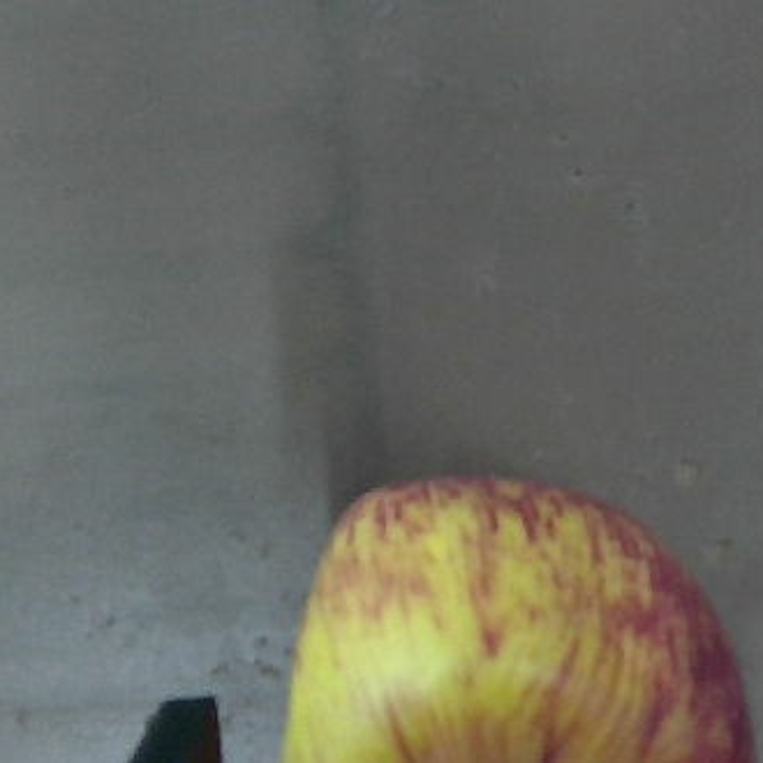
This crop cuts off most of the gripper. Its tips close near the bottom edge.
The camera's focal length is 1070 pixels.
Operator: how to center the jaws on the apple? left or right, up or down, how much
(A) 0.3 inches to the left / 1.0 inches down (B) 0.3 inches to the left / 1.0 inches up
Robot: B
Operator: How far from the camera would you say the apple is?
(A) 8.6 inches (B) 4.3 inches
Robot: B
